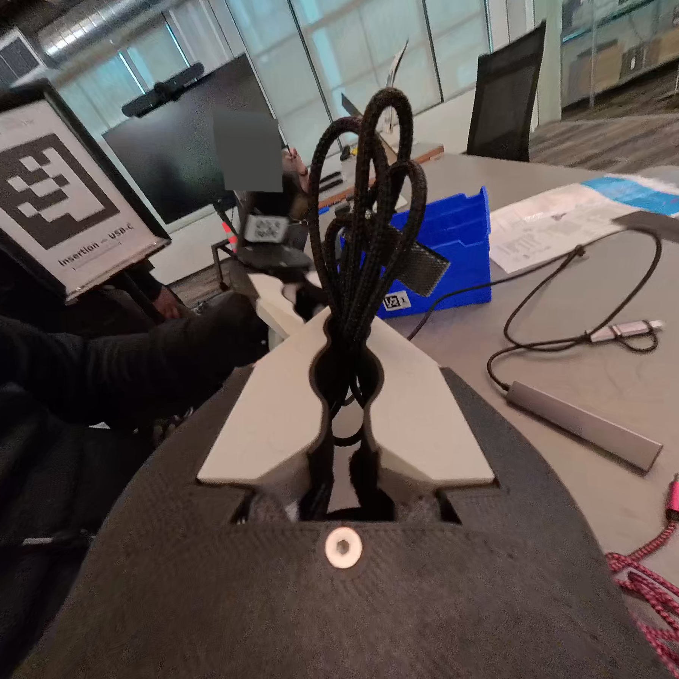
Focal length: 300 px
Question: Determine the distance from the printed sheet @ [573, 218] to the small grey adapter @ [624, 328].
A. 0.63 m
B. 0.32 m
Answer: B. 0.32 m

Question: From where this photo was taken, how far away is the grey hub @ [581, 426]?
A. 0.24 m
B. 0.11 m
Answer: A. 0.24 m

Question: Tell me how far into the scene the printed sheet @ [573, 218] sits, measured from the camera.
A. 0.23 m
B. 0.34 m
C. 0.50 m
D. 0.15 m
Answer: C. 0.50 m

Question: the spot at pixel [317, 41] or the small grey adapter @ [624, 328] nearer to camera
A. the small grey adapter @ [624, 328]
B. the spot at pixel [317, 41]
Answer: A. the small grey adapter @ [624, 328]

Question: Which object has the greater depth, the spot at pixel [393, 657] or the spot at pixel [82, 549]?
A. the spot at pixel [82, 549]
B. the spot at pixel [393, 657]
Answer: A. the spot at pixel [82, 549]

